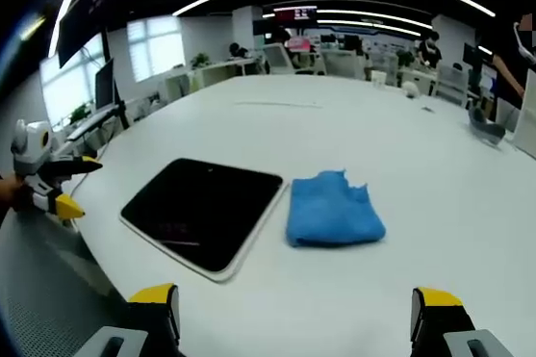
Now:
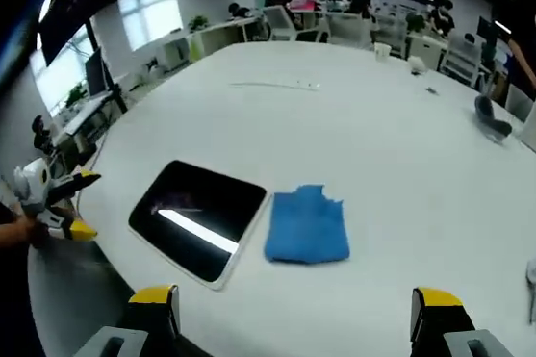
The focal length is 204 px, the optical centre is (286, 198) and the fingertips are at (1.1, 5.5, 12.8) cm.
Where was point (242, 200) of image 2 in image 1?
[255, 189]
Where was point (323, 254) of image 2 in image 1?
[355, 234]
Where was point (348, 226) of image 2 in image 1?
[375, 211]
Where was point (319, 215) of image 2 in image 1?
[345, 197]
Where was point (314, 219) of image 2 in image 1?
[339, 201]
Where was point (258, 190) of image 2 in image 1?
[273, 178]
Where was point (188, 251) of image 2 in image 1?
[190, 241]
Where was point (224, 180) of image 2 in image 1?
[235, 172]
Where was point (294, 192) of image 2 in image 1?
[315, 178]
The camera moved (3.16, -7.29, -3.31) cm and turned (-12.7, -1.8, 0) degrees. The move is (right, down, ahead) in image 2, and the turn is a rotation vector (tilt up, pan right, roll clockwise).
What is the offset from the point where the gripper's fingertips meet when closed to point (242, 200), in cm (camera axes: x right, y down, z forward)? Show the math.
In image 1: (255, 189)
Lens distortion: small
Corrected for the turn = (255, 189) rotated by (12.7, 1.8, 0) degrees = (261, 143)
Parallax in y = 143 - 200 = -57 px
Pixels from centre = 143 - 198 = -55 px
Depth = (focal length × move down - pixels from centre × move ahead) / parallax = (204 × (-7.29) - (-55) × (-3.31)) / (-57) = (-1487.16 - 182.05) / (-57) = -1669.21 / (-57) = 29.3 cm
Right of the camera = (x - centre x) × depth / focal length = (242 - 286) × 29.3 / 204 = -6.3 cm
Down from the camera = (y - centre y) × depth / focal length = (200 - 198) × 29.3 / 204 = 0.3 cm
From the fingertips = (right, down, depth) - fingertips = (-6.3, 0.3, 29.3) - (1.1, 5.5, 12.8) = (-7.4, -5.2, 16.5) cm
Is that point where the fingertips would close? no
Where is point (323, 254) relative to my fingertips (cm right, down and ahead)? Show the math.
In image 1: (355, 234)
Lens distortion: small
Corrected for the turn = (355, 234) rotated by (12.7, 1.8, 0) degrees = (361, 189)
Parallax in y = 189 - 254 = -65 px
Pixels from centre = 189 - 198 = -9 px
Depth = (focal length × move down - pixels from centre × move ahead) / parallax = (204 × (-7.29) - (-9) × (-3.31)) / (-65) = (-1487.16 - 29.79) / (-65) = -1516.95 / (-65) = 23.3 cm
Right of the camera ≈ 4.5 cm
Down from the camera ≈ 6.7 cm
From the fingertips = (right, down, depth) - fingertips = (4.5, 6.7, 23.3) - (1.1, 5.5, 12.8) = (3.4, 1.2, 10.5) cm
Is that point where the fingertips would close? no
